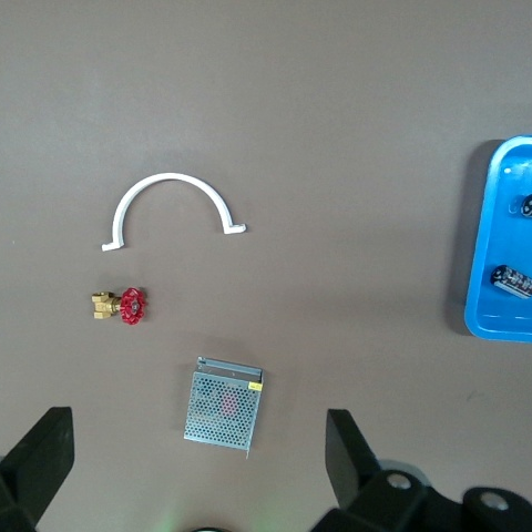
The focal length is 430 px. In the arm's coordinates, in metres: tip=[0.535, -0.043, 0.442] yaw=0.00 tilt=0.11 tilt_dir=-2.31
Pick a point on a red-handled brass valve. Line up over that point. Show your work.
Red-handled brass valve: pixel (130, 305)
Going straight down, the gripper lands at: (242, 260)
Gap right in the image ≈ -0.155 m
Gap up in the image ≈ -0.055 m
Image right, in the arm's axes = (cos(yaw), sin(yaw)) = (cos(0.00), sin(0.00)) = (1.000, 0.000)
Image up, in the arm's axes = (-sin(yaw), cos(yaw)) = (0.000, 1.000)
Move = gap right * image right + gap up * image up = -0.155 * (1.000, 0.000) + (-0.055) * (0.000, 1.000) = (-0.155, -0.055) m
Target = tip + move = (0.535, -0.043) + (-0.155, -0.055) = (0.380, -0.098) m
Distance to move = sqrt((-0.155)^2 + (-0.055)^2) = 0.164 m
Lined up already (within 0.02 m)? 0.164 >= 0.02, so no
